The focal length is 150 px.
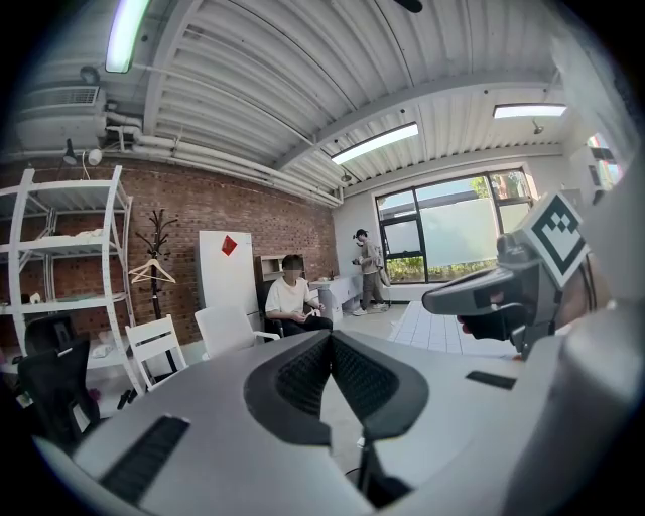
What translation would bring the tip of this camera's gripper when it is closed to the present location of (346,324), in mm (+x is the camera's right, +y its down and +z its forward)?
(363, 1096, 2406)

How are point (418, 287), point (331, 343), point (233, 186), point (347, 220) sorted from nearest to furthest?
1. point (331, 343)
2. point (233, 186)
3. point (418, 287)
4. point (347, 220)

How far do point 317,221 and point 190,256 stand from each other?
8.375ft

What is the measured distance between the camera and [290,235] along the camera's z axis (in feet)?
9.00

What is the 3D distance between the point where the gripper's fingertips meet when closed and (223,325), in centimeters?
139.4

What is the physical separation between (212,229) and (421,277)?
3.87 metres

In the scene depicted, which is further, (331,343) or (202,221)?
(202,221)

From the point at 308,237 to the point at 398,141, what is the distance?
93.46 inches

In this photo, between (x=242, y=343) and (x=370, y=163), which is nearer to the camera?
(x=242, y=343)

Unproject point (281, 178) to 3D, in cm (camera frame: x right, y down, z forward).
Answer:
(-68.1, -125.0, 222.9)

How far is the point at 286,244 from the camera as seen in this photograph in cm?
265.2

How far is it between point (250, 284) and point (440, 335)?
5.112 ft

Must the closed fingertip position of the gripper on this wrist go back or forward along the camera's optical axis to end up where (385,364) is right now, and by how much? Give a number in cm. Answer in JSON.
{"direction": "back", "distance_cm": 4.4}

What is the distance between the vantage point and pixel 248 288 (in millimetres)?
1436

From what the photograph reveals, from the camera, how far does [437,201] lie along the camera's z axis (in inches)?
107.12

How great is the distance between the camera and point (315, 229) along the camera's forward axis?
3343mm

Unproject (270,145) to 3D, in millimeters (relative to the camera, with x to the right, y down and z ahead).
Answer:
(-781, -1622, 1862)

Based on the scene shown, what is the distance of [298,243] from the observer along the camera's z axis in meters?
2.89

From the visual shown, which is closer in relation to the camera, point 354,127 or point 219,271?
point 219,271

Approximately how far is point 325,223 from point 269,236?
161.0cm

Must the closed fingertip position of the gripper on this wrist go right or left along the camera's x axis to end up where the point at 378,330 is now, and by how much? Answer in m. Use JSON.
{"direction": "right", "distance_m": 0.800}

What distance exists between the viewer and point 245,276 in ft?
4.67

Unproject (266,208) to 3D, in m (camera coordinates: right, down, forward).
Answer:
(-0.960, -0.820, 2.382)

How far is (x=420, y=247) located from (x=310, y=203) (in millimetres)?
2594

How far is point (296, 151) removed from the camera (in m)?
1.97

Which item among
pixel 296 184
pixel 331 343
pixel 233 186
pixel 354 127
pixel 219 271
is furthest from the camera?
pixel 296 184

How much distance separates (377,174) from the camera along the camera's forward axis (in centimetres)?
306.6
